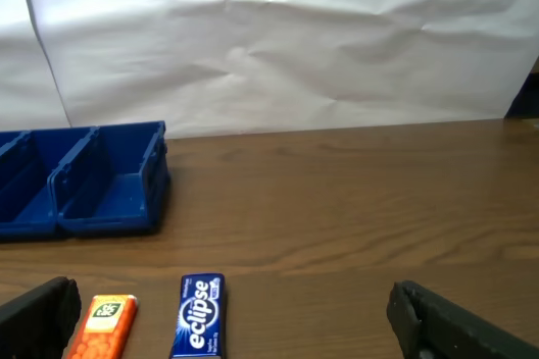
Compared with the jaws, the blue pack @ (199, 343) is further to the left in the image.
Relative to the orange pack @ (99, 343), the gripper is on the right.
